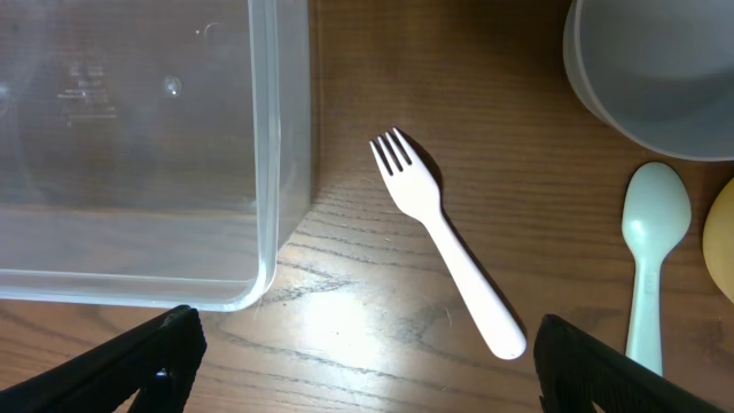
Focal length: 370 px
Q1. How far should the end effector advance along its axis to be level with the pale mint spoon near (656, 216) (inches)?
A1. About 4 in, forward only.

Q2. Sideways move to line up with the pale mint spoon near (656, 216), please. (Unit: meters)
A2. Something like 0.16 m to the right.

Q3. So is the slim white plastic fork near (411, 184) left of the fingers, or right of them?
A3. For the slim white plastic fork near (411, 184), it's right.

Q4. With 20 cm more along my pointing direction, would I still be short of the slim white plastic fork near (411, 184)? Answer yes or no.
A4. no

